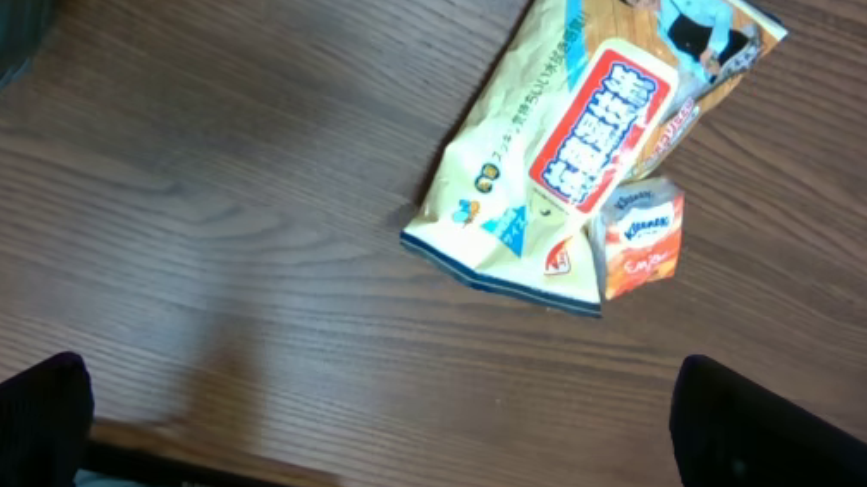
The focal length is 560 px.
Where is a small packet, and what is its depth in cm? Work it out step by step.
Location: (637, 222)
Edges: (630, 185), (651, 281)
Size in the image = √((651 − 630)² + (281 − 185)²) = 98 px
Physical size ≈ 6.2 cm
Distance from the camera = focal length × physical size ÷ size in the image = 560 × 6.2 ÷ 98 = 35.4 cm
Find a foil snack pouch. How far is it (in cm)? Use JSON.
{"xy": [637, 45], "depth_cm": 32.2}
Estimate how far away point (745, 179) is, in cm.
37.8
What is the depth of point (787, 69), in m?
0.355
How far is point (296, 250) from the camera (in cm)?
35.8
